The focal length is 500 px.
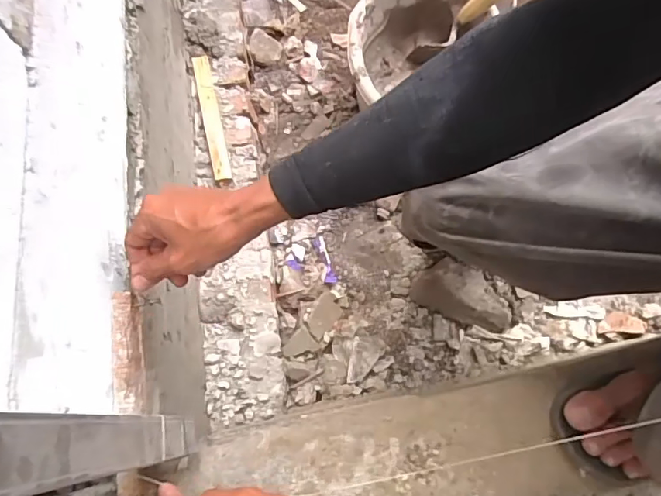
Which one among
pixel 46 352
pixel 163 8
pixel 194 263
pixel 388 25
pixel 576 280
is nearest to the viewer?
pixel 46 352

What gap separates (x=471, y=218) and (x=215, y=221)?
0.820ft

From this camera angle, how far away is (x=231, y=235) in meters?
0.413

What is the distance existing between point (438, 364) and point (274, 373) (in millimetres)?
280

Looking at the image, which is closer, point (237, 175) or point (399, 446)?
point (399, 446)

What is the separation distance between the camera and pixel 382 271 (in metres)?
0.924

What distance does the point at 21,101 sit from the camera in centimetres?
35.5

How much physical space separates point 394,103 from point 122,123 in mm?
335

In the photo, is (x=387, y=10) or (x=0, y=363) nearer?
(x=0, y=363)

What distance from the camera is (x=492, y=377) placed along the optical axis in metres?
0.801

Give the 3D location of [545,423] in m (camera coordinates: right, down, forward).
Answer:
(0.219, 0.179, 0.514)

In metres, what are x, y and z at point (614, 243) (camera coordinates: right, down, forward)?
(0.241, -0.004, 0.430)

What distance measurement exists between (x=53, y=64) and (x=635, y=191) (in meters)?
0.495

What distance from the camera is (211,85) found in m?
0.957

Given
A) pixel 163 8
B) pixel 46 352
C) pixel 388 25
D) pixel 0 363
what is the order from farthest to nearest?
pixel 388 25 > pixel 163 8 > pixel 46 352 > pixel 0 363

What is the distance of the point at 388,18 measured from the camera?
89.8 cm

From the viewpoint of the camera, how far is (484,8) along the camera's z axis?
0.835 m

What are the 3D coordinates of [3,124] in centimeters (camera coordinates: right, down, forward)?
(-21.6, -8.2, 32.8)

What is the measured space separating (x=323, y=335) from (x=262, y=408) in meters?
0.166

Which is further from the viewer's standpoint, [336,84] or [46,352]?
[336,84]

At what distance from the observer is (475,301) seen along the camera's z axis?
0.875 meters

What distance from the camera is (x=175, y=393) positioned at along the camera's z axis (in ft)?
2.000

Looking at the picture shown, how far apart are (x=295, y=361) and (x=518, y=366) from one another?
37.3 cm
